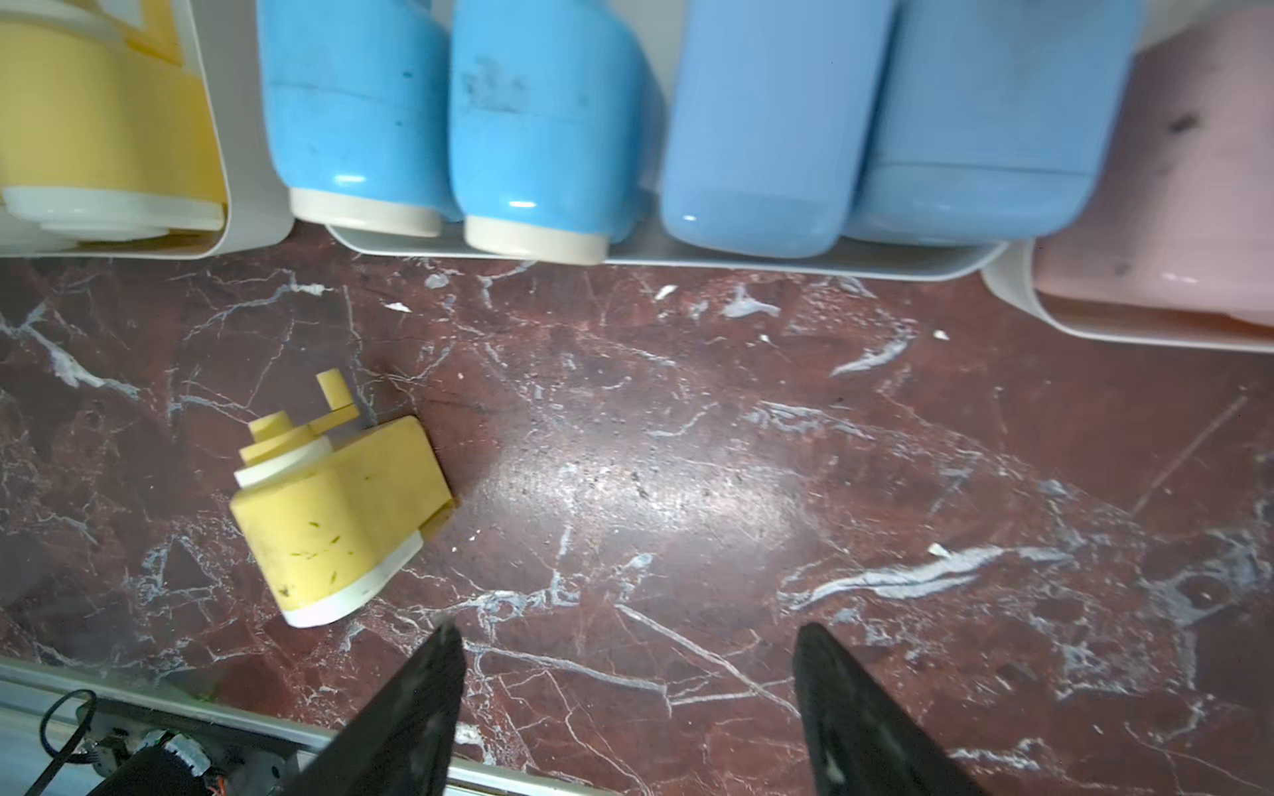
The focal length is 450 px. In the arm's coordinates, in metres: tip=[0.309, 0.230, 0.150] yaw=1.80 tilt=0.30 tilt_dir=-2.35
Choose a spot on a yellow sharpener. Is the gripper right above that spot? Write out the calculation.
Yellow sharpener: pixel (338, 512)
Spot straight below the gripper: (673, 436)
Gap right in the image ≈ -0.138 m
Gap up in the image ≈ -0.018 m
Image right, in the arm's axes = (cos(yaw), sin(yaw)) = (cos(1.80), sin(1.80)) = (-0.227, 0.974)
Image up, in the arm's axes = (-sin(yaw), cos(yaw)) = (-0.974, -0.227)
Move = gap right * image right + gap up * image up = -0.138 * (-0.227, 0.974) + (-0.018) * (-0.974, -0.227) = (0.049, -0.130) m
Target = tip + move = (0.309, 0.230) + (0.049, -0.130) = (0.358, 0.100) m
Distance to move = sqrt(0.049^2 + (-0.130)^2) = 0.139 m
Lined up (within 0.02 m)? 0.139 >= 0.02, so no
